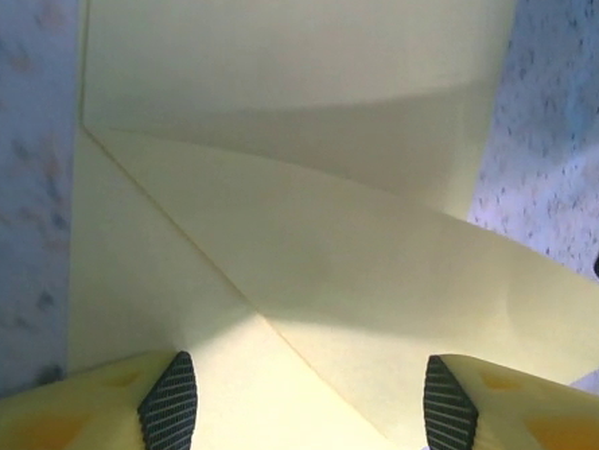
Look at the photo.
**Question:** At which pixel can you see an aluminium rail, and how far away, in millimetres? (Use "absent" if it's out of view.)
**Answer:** absent

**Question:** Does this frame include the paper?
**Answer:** yes

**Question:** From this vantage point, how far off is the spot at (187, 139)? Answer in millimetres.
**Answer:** 82 mm

